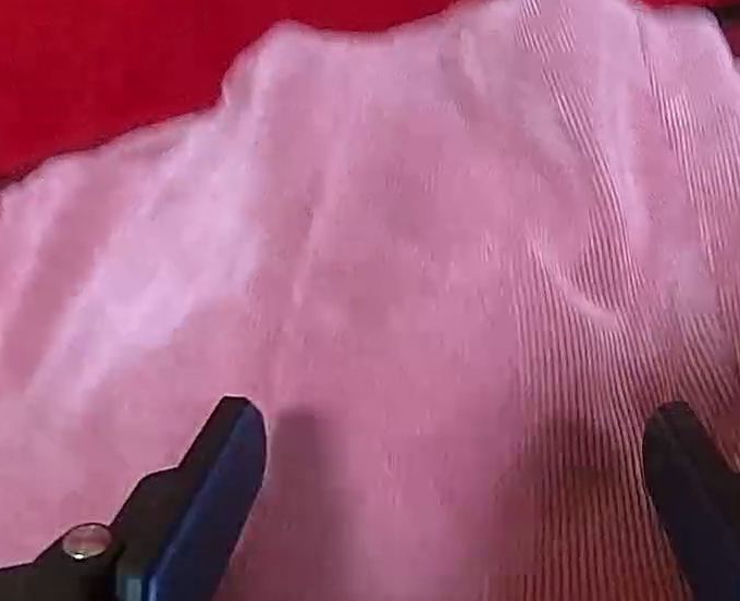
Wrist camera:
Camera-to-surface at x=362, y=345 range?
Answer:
154mm
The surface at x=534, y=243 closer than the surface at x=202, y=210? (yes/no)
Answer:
Yes
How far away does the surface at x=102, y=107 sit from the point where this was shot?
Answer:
498mm
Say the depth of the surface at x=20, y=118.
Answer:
540mm
